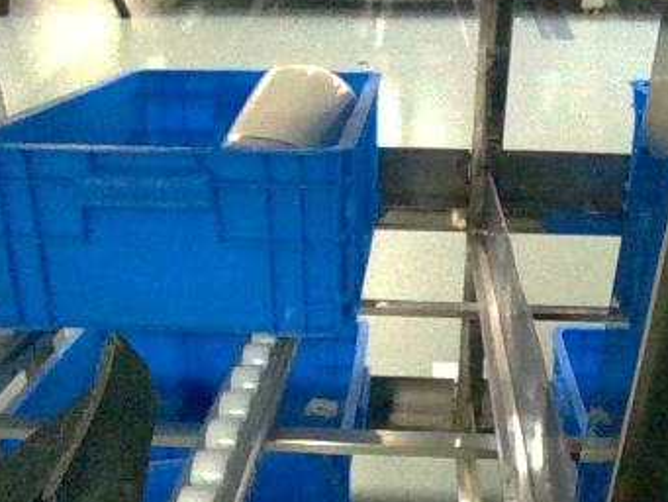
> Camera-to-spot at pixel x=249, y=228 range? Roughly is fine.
0.63 m or so.
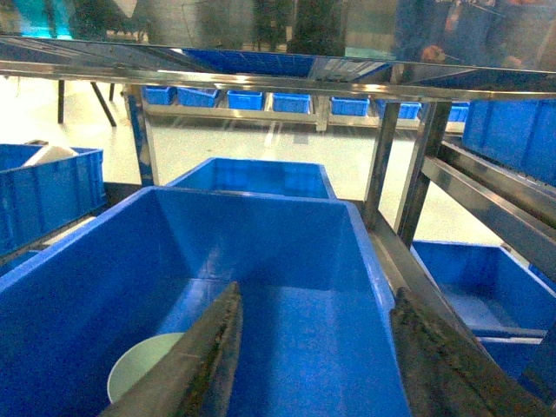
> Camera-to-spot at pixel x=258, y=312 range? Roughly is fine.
0.56 m or so.
